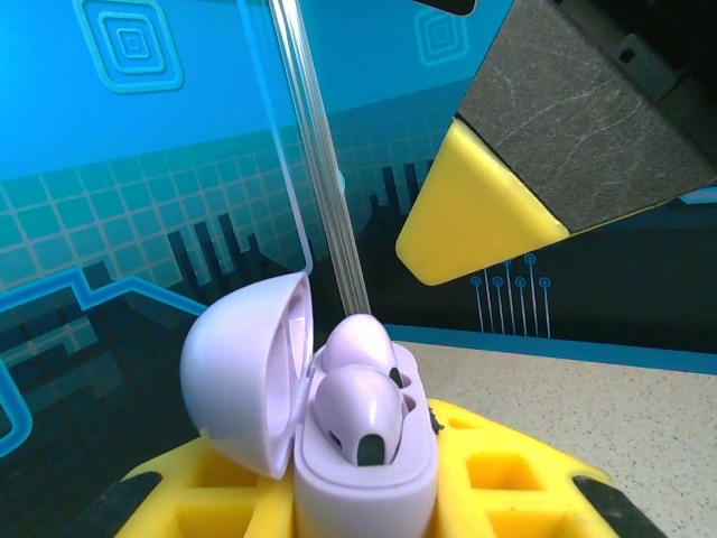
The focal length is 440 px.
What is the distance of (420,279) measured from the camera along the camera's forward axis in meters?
0.115

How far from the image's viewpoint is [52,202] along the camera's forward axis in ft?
1.567

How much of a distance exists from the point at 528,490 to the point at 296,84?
2.565ft

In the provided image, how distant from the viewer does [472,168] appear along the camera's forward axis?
9.3 centimetres

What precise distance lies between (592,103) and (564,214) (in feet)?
0.078

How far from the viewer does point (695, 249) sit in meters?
0.541

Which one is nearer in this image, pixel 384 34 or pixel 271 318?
pixel 271 318

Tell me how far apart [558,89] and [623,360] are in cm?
62.3

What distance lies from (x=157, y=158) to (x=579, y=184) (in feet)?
1.933

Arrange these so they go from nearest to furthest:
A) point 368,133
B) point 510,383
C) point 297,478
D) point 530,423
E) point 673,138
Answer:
point 297,478 < point 673,138 < point 530,423 < point 510,383 < point 368,133

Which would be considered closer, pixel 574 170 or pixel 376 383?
pixel 376 383

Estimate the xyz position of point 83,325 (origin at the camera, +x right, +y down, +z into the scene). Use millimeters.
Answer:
(-319, 66, 502)

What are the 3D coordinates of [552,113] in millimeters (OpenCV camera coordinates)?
(41, -32, 90)

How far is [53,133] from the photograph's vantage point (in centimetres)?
47.9

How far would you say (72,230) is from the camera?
0.493 m

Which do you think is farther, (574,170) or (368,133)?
(368,133)

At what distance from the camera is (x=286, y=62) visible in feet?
2.436

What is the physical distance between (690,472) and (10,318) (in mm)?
691

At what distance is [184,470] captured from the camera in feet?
0.207

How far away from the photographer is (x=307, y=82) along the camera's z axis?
75.0cm

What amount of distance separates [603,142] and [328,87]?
73.2 centimetres

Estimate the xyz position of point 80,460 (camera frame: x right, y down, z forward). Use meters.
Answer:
(-0.321, 0.221, 0.497)

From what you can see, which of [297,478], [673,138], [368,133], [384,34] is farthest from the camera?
[368,133]
